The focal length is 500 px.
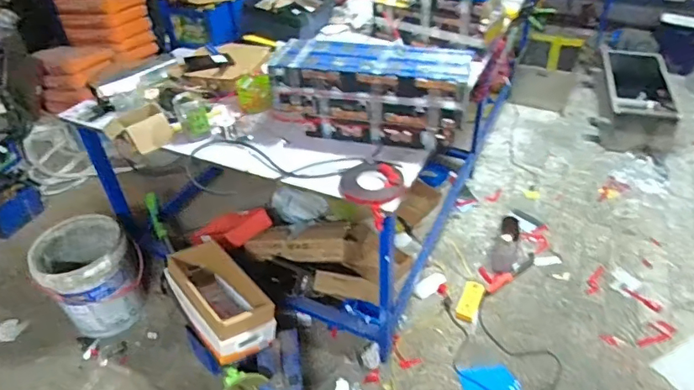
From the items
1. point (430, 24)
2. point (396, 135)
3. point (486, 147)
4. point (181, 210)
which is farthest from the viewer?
point (486, 147)

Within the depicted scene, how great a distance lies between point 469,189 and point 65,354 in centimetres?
176.9

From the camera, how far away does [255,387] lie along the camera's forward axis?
1490mm

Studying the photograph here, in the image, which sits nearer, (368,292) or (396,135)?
(396,135)

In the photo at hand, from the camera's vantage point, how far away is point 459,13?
1790 mm

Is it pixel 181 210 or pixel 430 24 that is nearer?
pixel 430 24

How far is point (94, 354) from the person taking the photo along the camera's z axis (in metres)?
1.734

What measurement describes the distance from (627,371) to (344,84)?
1.304 meters

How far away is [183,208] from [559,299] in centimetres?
154.1

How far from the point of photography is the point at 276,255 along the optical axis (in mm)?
1835

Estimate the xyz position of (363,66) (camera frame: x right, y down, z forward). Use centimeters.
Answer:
(4.4, -34.6, 134.2)

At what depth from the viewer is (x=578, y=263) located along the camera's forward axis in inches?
79.56

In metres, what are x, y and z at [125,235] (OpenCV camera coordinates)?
(-0.779, 0.143, 1.750)

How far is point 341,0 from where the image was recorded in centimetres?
229.6

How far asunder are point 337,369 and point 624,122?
6.314ft

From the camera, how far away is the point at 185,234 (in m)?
2.111

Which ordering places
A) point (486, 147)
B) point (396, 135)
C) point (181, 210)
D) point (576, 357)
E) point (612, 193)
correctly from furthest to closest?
point (486, 147)
point (612, 193)
point (181, 210)
point (576, 357)
point (396, 135)

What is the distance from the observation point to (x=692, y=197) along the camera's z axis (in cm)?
230.5

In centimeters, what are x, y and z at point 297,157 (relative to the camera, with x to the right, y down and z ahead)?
(-14.2, -10.8, 143.1)

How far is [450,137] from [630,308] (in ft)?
3.487

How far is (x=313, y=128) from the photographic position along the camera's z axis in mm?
1479

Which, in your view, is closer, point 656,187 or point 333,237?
point 333,237

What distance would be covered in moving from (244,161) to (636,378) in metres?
1.419
